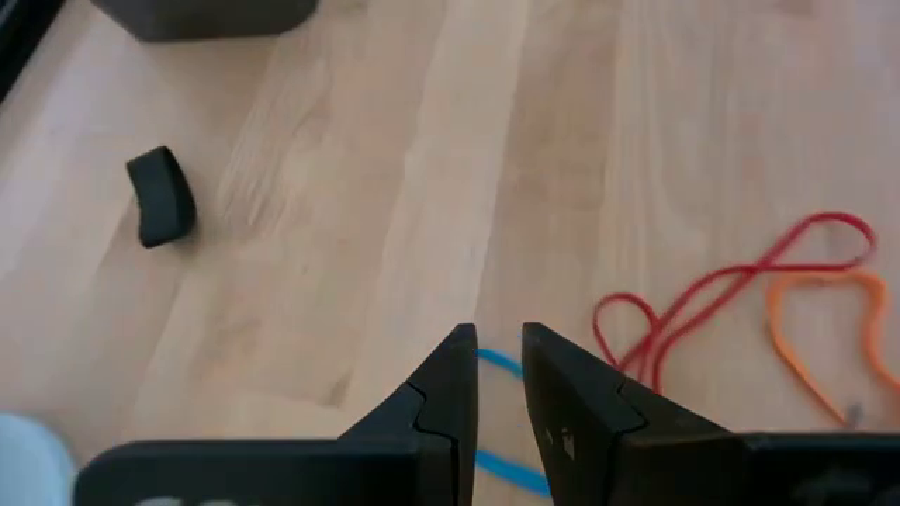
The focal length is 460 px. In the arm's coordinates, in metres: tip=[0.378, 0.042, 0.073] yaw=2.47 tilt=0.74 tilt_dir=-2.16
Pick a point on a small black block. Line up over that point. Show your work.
Small black block: at (166, 204)
Going straight down, the gripper lands at: (495, 380)
Gap right in the picture ≈ -0.150 m
Gap up in the picture ≈ 0.080 m
Picture right, in the arm's axes = (cos(yaw), sin(yaw)) = (cos(2.47), sin(2.47)) = (-0.783, 0.622)
Picture up, in the arm's axes = (-sin(yaw), cos(yaw)) = (-0.622, -0.783)
Move = gap right * picture right + gap up * picture up = -0.150 * (-0.783, 0.622) + 0.080 * (-0.622, -0.783) = (0.068, -0.156) m
Goal = tip + move = (0.378, 0.042) + (0.068, -0.156) = (0.446, -0.114) m
Length of the move = sqrt(0.068^2 + (-0.156)^2) = 0.170 m
Lined up already (within 0.02 m)? 0.170 >= 0.02, so no
